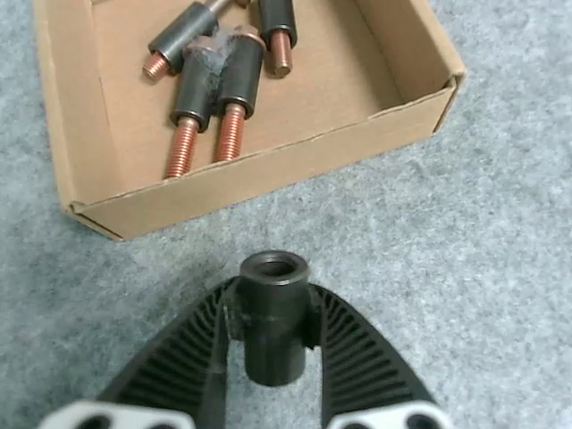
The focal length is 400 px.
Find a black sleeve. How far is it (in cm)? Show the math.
Location: (273, 331)
Edge pixels: (273, 250), (273, 386)
Size in pixels = 386 − 250 = 136 px
True size ≈ 4.0 cm
Depth = focal length × true size / size in pixels = 400 × 4.0 / 136 = 11.8 cm
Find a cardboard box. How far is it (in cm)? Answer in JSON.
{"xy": [267, 183], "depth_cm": 17.0}
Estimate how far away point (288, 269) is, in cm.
12.2
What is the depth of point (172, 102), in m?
0.200
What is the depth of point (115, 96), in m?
0.203
